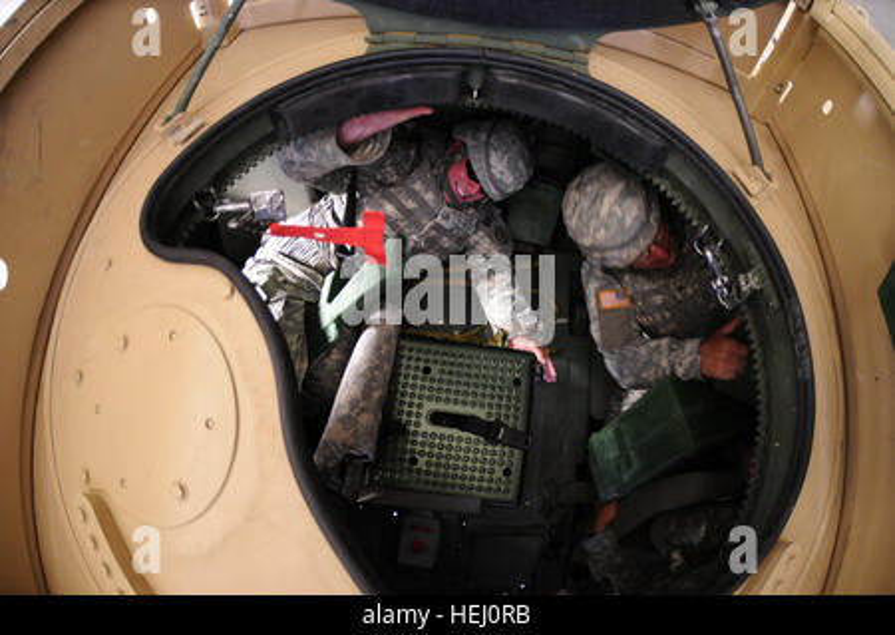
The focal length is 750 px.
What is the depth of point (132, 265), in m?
1.427
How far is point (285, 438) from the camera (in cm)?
129.5
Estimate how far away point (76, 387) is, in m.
1.388
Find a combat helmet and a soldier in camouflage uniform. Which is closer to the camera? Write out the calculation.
Combat helmet: pixel (609, 215), depth ≈ 171.7 cm
Soldier in camouflage uniform: pixel (643, 323), depth ≈ 192.3 cm
Compare the depths: 171.7 < 192.3
Closer: combat helmet
